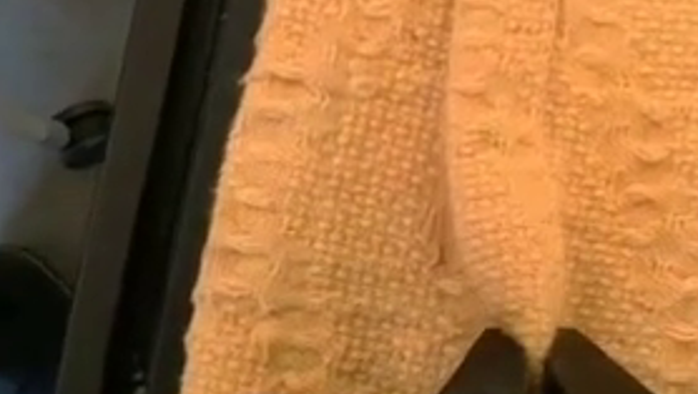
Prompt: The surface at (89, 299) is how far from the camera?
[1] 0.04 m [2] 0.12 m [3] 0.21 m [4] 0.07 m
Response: [2]

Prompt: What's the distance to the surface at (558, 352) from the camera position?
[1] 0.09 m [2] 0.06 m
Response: [1]

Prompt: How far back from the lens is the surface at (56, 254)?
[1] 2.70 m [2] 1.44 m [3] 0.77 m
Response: [3]

